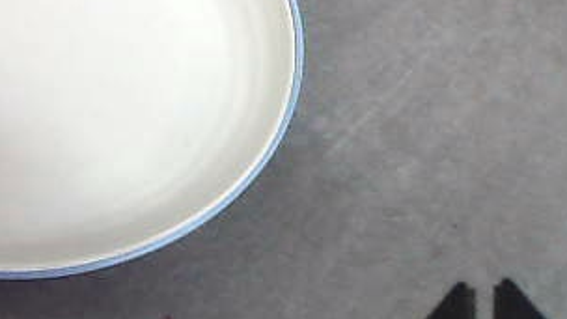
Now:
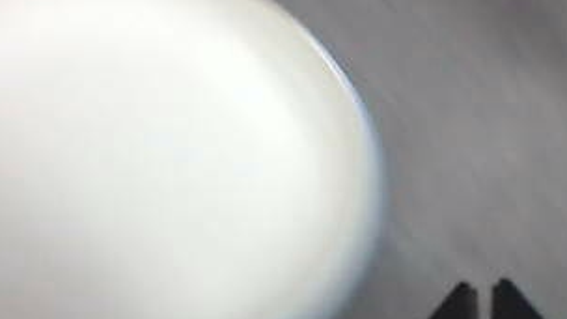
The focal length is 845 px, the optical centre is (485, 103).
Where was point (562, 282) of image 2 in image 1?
[498, 173]
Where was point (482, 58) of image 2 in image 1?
out of view
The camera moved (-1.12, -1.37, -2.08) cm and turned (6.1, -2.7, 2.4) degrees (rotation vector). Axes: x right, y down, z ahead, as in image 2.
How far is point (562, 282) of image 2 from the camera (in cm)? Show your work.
Same point in image 1: (498, 173)
Lens distortion: small
Corrected for the turn = (498, 173) rotated by (-6.1, 2.7, -2.4) degrees = (543, 263)
Shift in x = 543 − 562 = -19 px
Pixels from centre = 543 − 485 = 58 px
Depth = (focal length × move right − pixels from centre × move ahead) ÷ shift = (845 × (-1.12) − 58 × (-2.08)) ÷ (-19) = (-946.4 − (-120.64)) ÷ (-19) = -825.76 ÷ (-19) = 43.5 cm
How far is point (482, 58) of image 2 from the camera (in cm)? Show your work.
Same point in image 1: out of view, so can't triangulate
Depth by eye ≈ 49.6 cm
